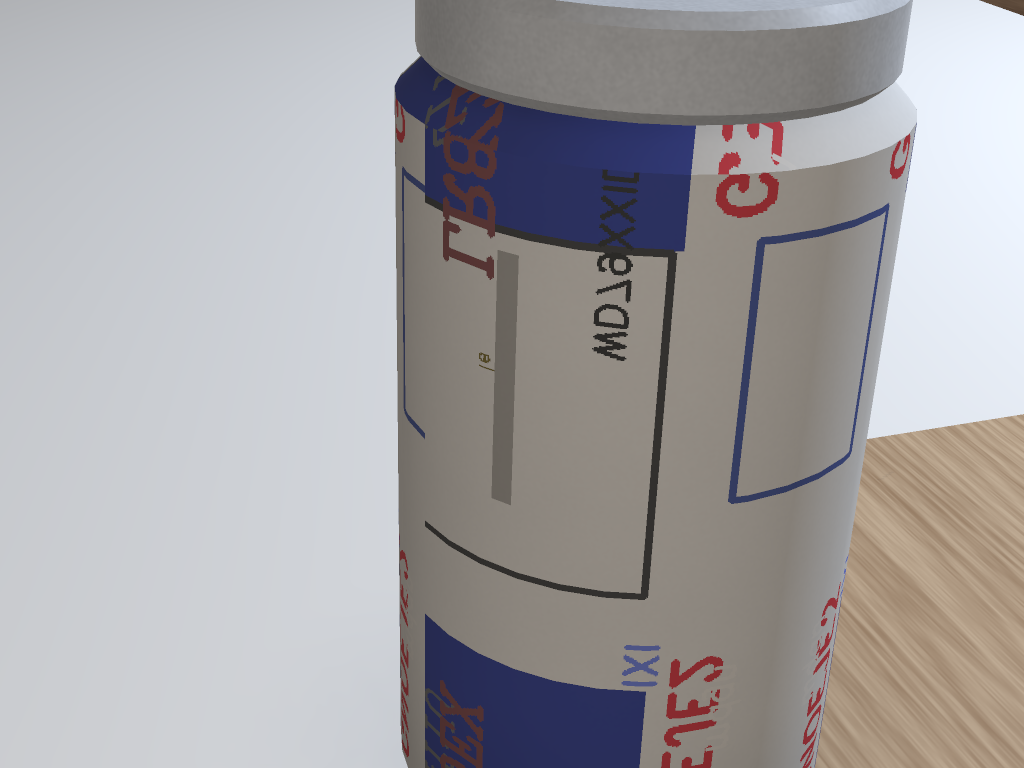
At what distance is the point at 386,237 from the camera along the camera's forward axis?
0.53 metres

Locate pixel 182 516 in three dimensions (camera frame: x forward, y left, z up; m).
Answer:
(0.357, 0.082, -0.033)

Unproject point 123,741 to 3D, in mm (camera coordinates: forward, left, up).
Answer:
(283, 76, -70)

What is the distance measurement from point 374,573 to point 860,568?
0.378 ft

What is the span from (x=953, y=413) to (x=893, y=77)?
231 mm

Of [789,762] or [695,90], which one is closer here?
[695,90]

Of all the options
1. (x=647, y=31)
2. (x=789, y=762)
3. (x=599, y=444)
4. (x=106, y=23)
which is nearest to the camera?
(x=647, y=31)

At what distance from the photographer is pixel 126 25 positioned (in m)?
0.81

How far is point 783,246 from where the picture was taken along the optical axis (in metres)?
0.20

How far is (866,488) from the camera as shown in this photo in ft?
1.23

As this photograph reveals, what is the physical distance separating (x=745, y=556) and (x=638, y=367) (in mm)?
38

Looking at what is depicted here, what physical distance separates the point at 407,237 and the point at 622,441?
46 millimetres

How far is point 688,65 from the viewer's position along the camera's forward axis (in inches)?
7.27

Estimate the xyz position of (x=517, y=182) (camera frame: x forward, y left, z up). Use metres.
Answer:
(0.195, -0.001, 0.027)

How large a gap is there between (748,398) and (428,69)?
2.66 inches

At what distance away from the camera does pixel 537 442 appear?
21.0 centimetres

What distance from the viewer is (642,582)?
0.22 meters

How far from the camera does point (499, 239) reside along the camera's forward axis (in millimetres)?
200

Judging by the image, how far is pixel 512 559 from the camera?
22.1 centimetres

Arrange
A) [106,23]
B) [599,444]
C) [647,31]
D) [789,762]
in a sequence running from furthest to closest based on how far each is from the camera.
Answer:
[106,23] → [789,762] → [599,444] → [647,31]

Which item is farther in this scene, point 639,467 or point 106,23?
point 106,23

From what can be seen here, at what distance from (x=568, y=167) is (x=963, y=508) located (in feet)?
0.71

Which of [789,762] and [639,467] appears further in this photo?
[789,762]
